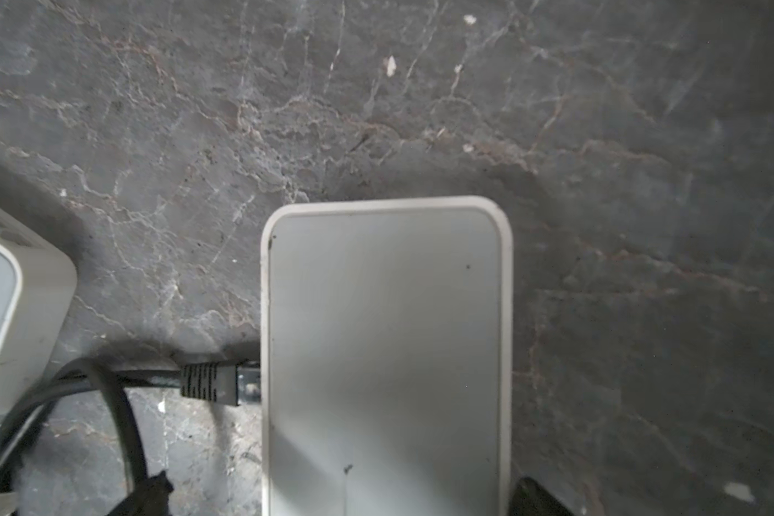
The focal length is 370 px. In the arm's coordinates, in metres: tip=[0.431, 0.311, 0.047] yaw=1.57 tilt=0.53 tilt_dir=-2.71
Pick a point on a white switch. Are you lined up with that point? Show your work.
White switch: at (383, 398)
Spot straight below the gripper: (347, 473)
Error right in the picture ~ 0.011 m
Error up in the picture ~ 0.021 m
Picture right, in the arm's axes = (cos(yaw), sin(yaw)) = (cos(1.57), sin(1.57)) = (0.001, 1.000)
Picture up, in the arm's axes = (-sin(yaw), cos(yaw)) = (-1.000, 0.001)
Move = error right * picture right + error up * picture up = 0.011 * (0.001, 1.000) + 0.021 * (-1.000, 0.001) = (-0.021, 0.011) m
New position = tip + move = (0.431, 0.311) + (-0.021, 0.011) = (0.410, 0.322) m
Length of the move = sqrt((-0.021)**2 + 0.011**2) = 0.024 m
Lined up (within 0.02 m)? 0.024 >= 0.02, so no
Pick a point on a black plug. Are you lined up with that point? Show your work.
Black plug: at (223, 390)
Spot straight below the gripper: (347, 473)
Error right in the picture ~ -0.047 m
Error up in the picture ~ 0.016 m
Picture right, in the arm's axes = (cos(yaw), sin(yaw)) = (cos(1.57), sin(1.57)) = (0.001, 1.000)
Picture up, in the arm's axes = (-sin(yaw), cos(yaw)) = (-1.000, 0.001)
Move = error right * picture right + error up * picture up = -0.047 * (0.001, 1.000) + 0.016 * (-1.000, 0.001) = (-0.016, -0.047) m
New position = tip + move = (0.431, 0.311) + (-0.016, -0.047) = (0.415, 0.264) m
Length of the move = sqrt((-0.016)**2 + (-0.047)**2) = 0.050 m
Lined up (within 0.02 m)? 0.050 >= 0.02, so no
